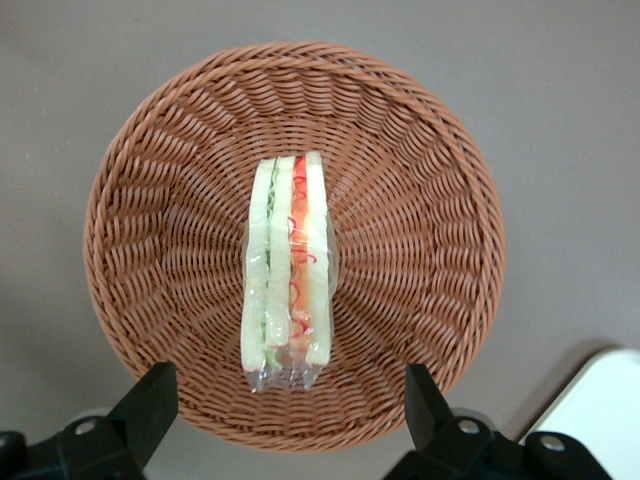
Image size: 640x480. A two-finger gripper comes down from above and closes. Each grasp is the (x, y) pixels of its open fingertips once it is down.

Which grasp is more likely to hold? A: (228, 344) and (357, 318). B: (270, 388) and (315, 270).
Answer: A

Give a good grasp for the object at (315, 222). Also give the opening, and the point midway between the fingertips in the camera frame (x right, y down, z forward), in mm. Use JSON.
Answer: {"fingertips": [[230, 291], [349, 278]], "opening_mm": 70, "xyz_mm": [-20, 23, 227]}

